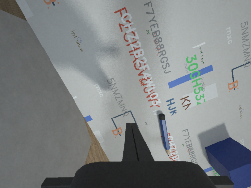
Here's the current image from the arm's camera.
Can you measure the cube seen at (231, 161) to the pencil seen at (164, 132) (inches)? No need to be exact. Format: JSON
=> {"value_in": 5}
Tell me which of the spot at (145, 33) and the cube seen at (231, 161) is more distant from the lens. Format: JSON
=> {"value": "cube seen at (231, 161)"}
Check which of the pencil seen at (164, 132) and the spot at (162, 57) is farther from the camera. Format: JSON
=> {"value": "pencil seen at (164, 132)"}
